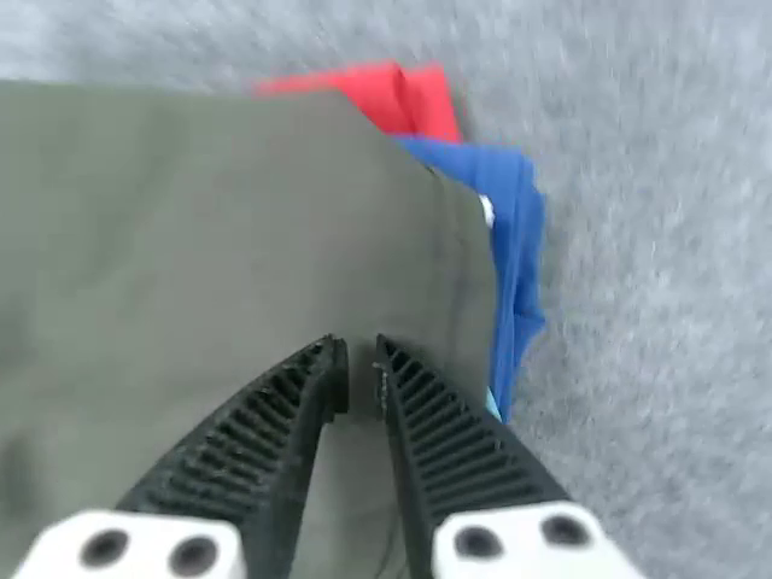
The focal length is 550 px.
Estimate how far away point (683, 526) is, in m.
0.242
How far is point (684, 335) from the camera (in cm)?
24.3
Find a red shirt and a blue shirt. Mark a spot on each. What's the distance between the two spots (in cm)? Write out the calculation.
Red shirt: pixel (386, 91), depth ~ 21.0 cm
Blue shirt: pixel (513, 240), depth ~ 19.2 cm
Gap in the image plane ~ 7.3 cm
Depth gap = 21.0 - 19.2 = 1.8 cm
Total distance = sqrt(gap in the image plane**2 + depth gap**2) = sqrt(7.3**2 + 1.8**2) = 7.5 cm
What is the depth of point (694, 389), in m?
0.244
